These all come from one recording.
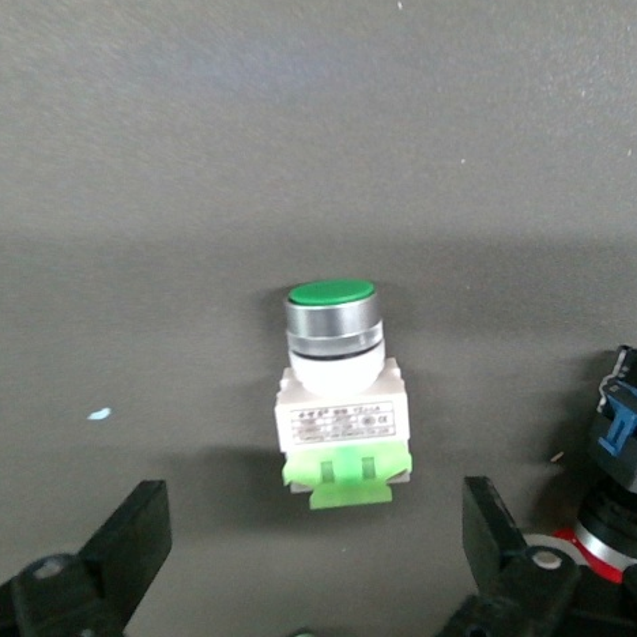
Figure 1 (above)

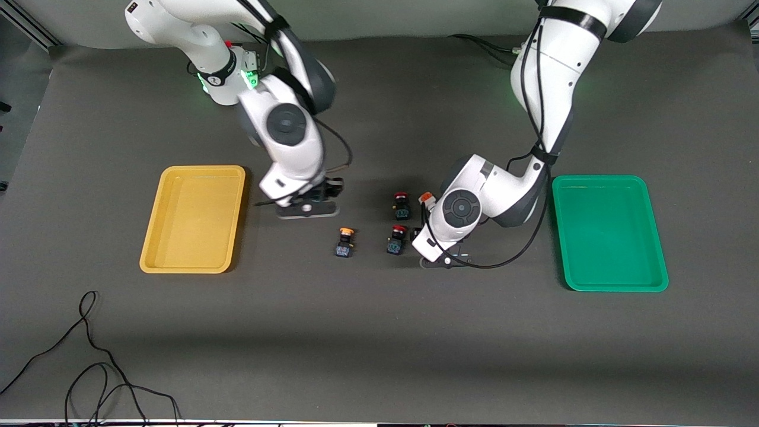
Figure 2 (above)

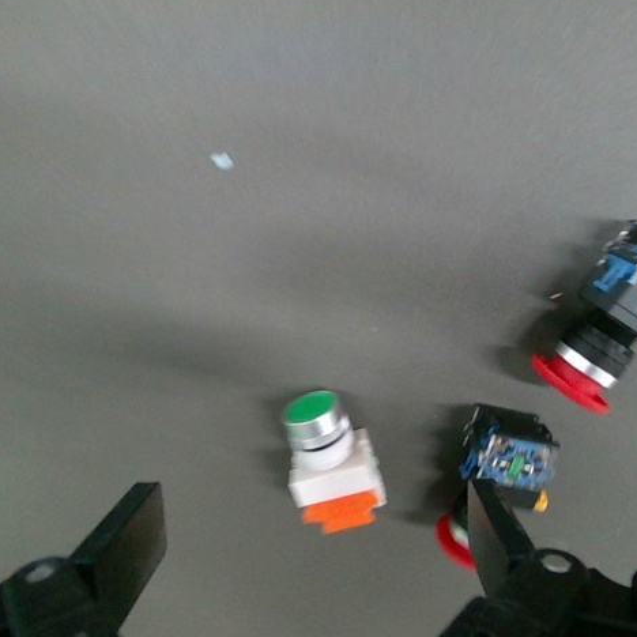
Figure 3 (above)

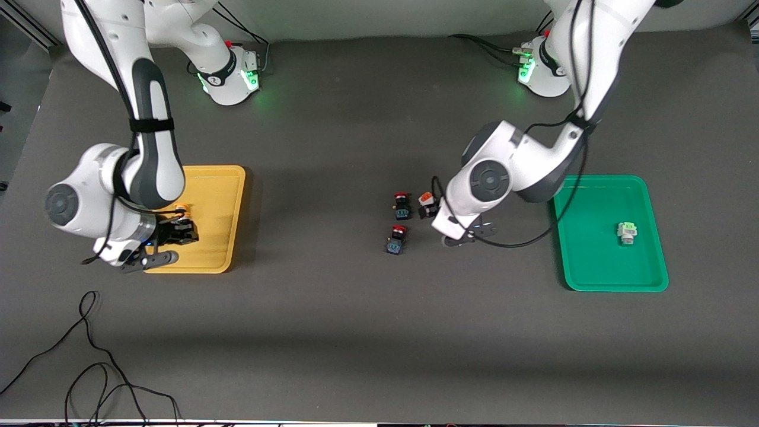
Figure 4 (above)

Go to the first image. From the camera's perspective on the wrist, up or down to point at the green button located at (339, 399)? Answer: Up.
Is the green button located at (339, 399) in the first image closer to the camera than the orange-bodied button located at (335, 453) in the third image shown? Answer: Yes.
